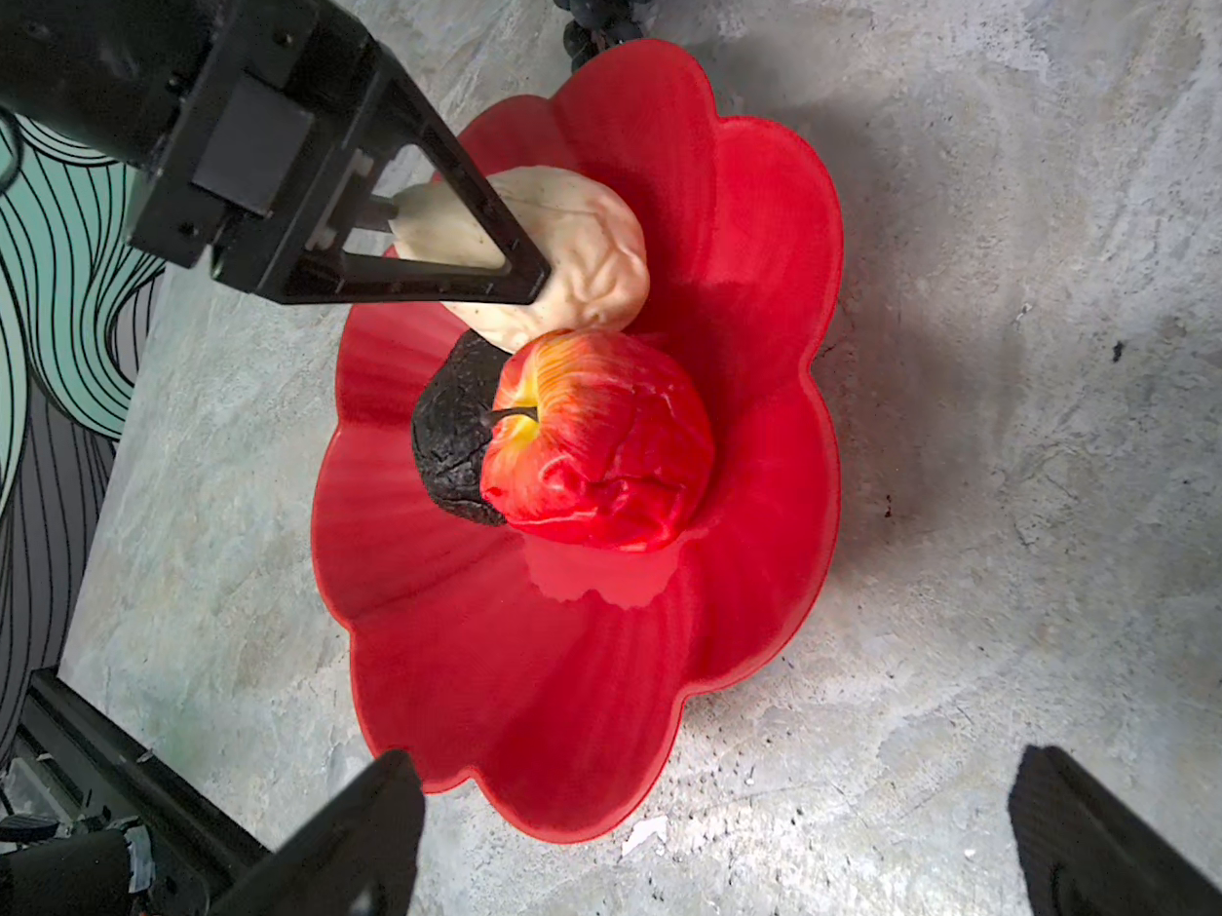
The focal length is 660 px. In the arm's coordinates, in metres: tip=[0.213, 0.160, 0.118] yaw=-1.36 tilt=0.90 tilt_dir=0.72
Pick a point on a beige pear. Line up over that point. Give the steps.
Beige pear: pixel (593, 260)
Spot straight below the gripper: (918, 705)
Offset right in the image: about -0.081 m
Offset up in the image: about 0.128 m
Image right, in the arm's axes = (cos(yaw), sin(yaw)) = (cos(-1.36), sin(-1.36)) = (0.209, -0.978)
Image up, in the arm's axes = (-sin(yaw), cos(yaw)) = (0.978, 0.209)
Move = offset right * image right + offset up * image up = -0.081 * (0.209, -0.978) + 0.128 * (0.978, 0.209) = (0.108, 0.106) m
Target = tip + move = (0.213, 0.160) + (0.108, 0.106) = (0.321, 0.266) m
Distance to move = sqrt(0.108^2 + 0.106^2) = 0.151 m
Lined up before the move (within 0.02 m)? 0.151 >= 0.02, so no
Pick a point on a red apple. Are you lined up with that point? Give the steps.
Red apple: pixel (614, 442)
Spot straight below the gripper: (918, 705)
Offset right in the image: about -0.068 m
Offset up in the image: about 0.068 m
Image right, in the arm's axes = (cos(yaw), sin(yaw)) = (cos(-1.36), sin(-1.36)) = (0.209, -0.978)
Image up, in the arm's axes = (-sin(yaw), cos(yaw)) = (0.978, 0.209)
Move = offset right * image right + offset up * image up = -0.068 * (0.209, -0.978) + 0.068 * (0.978, 0.209) = (0.052, 0.081) m
Target = tip + move = (0.213, 0.160) + (0.052, 0.081) = (0.265, 0.241) m
Distance to move = sqrt(0.052^2 + 0.081^2) = 0.096 m
Lined up (within 0.02 m)? 0.096 >= 0.02, so no
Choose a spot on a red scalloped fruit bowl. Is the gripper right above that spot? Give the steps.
Red scalloped fruit bowl: pixel (582, 673)
Spot straight below the gripper: (918, 705)
Offset right in the image: about -0.111 m
Offset up in the image: about 0.004 m
Image right, in the arm's axes = (cos(yaw), sin(yaw)) = (cos(-1.36), sin(-1.36)) = (0.209, -0.978)
Image up, in the arm's axes = (-sin(yaw), cos(yaw)) = (0.978, 0.209)
Move = offset right * image right + offset up * image up = -0.111 * (0.209, -0.978) + 0.004 * (0.978, 0.209) = (-0.019, 0.109) m
Target = tip + move = (0.213, 0.160) + (-0.019, 0.109) = (0.194, 0.269) m
Distance to move = sqrt((-0.019)^2 + 0.109^2) = 0.111 m
Lined up (within 0.02 m)? 0.111 >= 0.02, so no
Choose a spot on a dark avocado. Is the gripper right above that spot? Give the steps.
Dark avocado: pixel (451, 431)
Spot straight below the gripper: (918, 705)
Offset right in the image: about -0.156 m
Offset up in the image: about 0.084 m
Image right, in the arm's axes = (cos(yaw), sin(yaw)) = (cos(-1.36), sin(-1.36)) = (0.209, -0.978)
Image up, in the arm's axes = (-sin(yaw), cos(yaw)) = (0.978, 0.209)
Move = offset right * image right + offset up * image up = -0.156 * (0.209, -0.978) + 0.084 * (0.978, 0.209) = (0.050, 0.170) m
Target = tip + move = (0.213, 0.160) + (0.050, 0.170) = (0.263, 0.330) m
Distance to move = sqrt(0.050^2 + 0.170^2) = 0.177 m
Lined up (within 0.02 m)? 0.177 >= 0.02, so no
